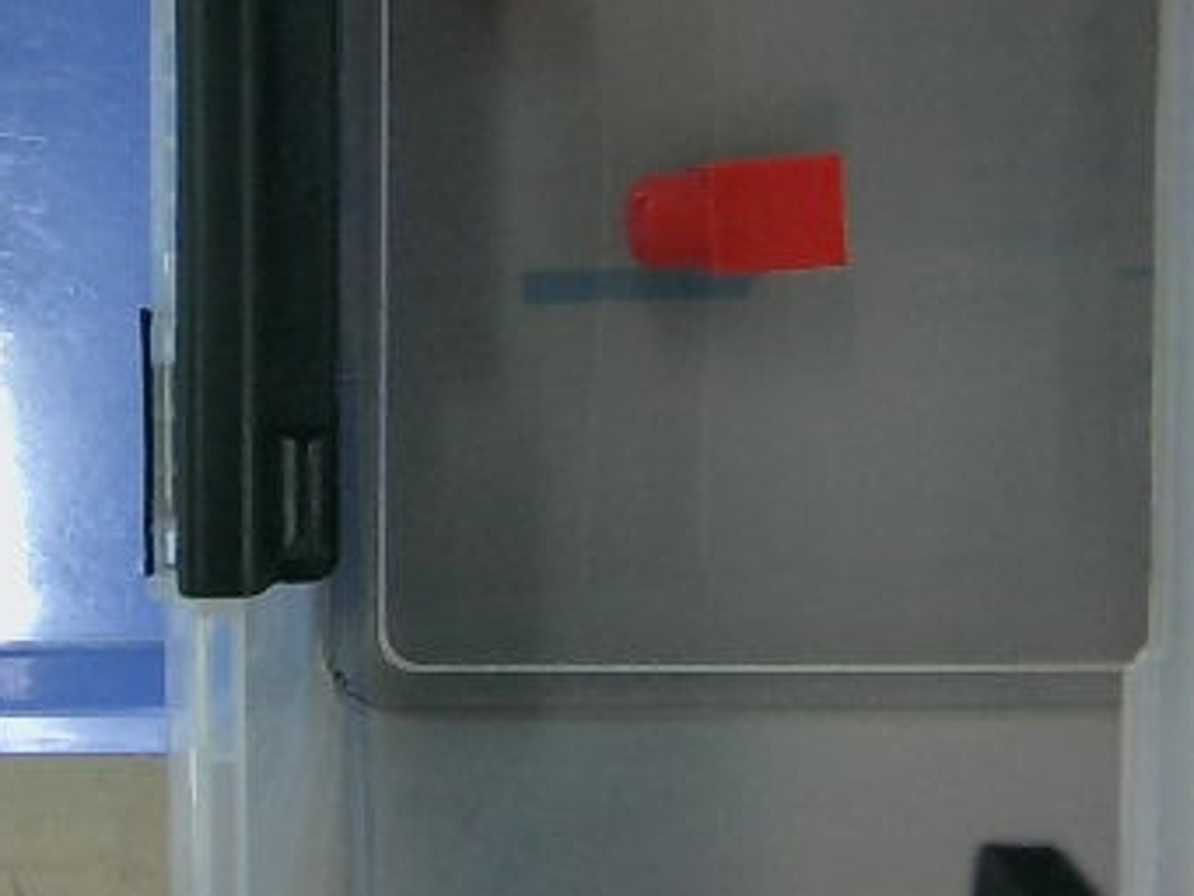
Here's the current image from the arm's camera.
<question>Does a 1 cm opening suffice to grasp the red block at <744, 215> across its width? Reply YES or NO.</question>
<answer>NO.</answer>
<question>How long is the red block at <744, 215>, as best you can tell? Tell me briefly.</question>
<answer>Maybe 5.8 cm.</answer>
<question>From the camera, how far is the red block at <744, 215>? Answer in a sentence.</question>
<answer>The camera is 44.8 cm from the red block at <744, 215>.</answer>
